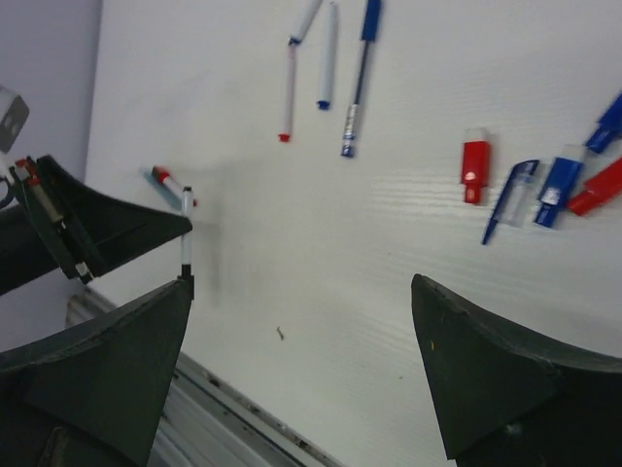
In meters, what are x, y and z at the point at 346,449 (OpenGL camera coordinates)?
(0.024, -0.152, -0.272)

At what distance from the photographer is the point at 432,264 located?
0.235 meters

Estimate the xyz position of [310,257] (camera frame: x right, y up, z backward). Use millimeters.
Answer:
(-2, -17, -305)

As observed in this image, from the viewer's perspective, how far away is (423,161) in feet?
0.795

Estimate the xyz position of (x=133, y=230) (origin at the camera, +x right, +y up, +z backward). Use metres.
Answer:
(-0.150, 0.005, -0.320)

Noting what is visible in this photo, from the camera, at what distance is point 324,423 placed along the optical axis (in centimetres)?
28.8

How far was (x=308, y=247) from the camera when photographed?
0.307 meters

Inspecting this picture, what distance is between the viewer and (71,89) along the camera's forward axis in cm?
68.7

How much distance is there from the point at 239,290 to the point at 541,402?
32.3 centimetres

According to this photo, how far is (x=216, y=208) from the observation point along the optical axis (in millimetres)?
401

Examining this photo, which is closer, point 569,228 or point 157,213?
point 569,228

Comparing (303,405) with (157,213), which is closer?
(303,405)

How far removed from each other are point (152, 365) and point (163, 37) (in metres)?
0.521

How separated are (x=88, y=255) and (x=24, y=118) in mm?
124

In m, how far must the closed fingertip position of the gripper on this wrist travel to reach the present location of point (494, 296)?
0.122

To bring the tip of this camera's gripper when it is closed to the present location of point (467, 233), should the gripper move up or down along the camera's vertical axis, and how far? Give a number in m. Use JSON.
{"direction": "up", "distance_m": 0.020}

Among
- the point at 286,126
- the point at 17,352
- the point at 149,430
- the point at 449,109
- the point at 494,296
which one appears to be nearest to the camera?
the point at 17,352

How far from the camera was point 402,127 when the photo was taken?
0.253 metres

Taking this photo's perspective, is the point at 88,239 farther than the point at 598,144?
Yes

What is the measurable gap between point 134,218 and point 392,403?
247 millimetres

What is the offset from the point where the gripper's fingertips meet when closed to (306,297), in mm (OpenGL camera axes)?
(0, -29, -158)

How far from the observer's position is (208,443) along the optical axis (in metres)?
0.389

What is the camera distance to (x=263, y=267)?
34.5 cm

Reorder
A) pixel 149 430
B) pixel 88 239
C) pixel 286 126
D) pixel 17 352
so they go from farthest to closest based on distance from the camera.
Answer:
pixel 286 126 → pixel 88 239 → pixel 149 430 → pixel 17 352

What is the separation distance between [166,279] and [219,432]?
0.188m

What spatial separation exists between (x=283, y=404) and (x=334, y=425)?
0.055m

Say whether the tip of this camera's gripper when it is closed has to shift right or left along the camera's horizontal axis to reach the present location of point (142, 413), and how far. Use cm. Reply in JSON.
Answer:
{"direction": "left", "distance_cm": 4.3}
